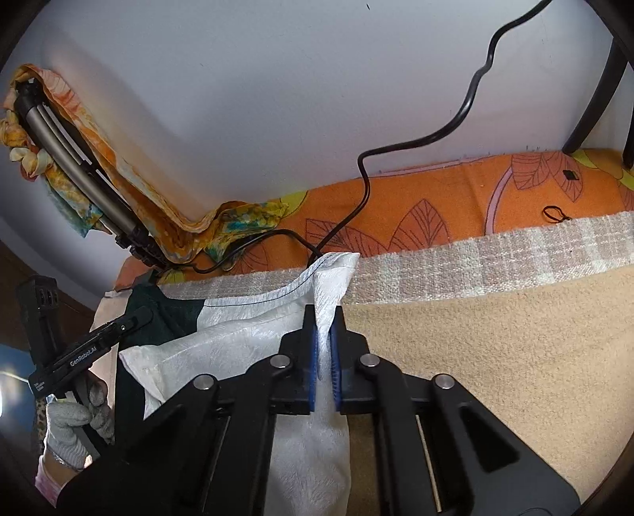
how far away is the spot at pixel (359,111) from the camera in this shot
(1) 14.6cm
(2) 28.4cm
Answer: 1
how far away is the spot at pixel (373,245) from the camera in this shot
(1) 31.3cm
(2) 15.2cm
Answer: 2
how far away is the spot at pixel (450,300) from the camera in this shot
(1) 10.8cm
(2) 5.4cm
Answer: 1
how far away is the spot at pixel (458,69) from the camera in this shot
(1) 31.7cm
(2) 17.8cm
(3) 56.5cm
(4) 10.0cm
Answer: 4
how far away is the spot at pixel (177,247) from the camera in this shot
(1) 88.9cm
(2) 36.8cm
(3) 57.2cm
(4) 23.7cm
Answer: 4
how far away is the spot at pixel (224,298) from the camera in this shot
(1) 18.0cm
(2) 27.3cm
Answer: 1
